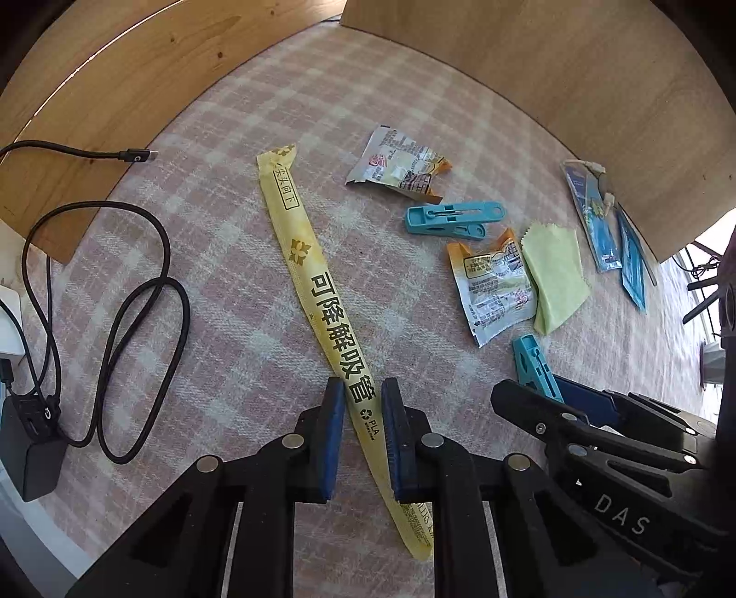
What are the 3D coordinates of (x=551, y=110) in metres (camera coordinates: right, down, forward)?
(0.206, -0.220, 0.196)

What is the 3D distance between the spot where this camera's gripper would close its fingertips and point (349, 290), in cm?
4.6

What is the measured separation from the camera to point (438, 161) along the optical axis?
0.152 m

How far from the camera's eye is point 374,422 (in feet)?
0.410

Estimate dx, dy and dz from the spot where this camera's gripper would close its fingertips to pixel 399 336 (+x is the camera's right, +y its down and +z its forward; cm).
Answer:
(1.8, -2.3, 0.7)

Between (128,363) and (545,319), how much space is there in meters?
0.238

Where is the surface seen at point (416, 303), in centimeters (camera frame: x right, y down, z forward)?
(2.7, -0.4, 14.3)

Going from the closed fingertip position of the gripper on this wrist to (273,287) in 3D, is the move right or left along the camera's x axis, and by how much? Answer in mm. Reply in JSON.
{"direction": "left", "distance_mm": 43}

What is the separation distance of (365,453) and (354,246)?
10.3cm

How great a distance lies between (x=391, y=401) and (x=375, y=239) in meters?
0.084

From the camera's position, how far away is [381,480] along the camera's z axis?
121mm

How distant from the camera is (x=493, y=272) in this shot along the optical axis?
14.3 cm

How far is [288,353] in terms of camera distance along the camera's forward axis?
0.125 m

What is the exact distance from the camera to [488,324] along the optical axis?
0.143 m

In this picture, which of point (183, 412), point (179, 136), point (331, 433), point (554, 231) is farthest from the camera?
point (554, 231)

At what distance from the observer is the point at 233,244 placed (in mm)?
130

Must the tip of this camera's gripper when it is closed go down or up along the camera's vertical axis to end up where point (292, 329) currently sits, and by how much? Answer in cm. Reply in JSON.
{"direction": "up", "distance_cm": 2.7}

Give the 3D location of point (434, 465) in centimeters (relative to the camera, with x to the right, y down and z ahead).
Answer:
(2.0, 4.3, 7.0)

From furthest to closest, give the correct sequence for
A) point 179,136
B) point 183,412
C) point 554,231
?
point 554,231 > point 179,136 > point 183,412

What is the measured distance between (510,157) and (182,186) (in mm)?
244

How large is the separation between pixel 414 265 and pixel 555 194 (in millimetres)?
171

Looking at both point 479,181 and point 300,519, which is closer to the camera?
point 300,519

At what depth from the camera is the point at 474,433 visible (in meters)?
0.136

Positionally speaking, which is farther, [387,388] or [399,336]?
[399,336]

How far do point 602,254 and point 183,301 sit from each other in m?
0.319

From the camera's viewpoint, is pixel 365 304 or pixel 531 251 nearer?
pixel 365 304

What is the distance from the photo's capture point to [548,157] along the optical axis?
20.5 cm
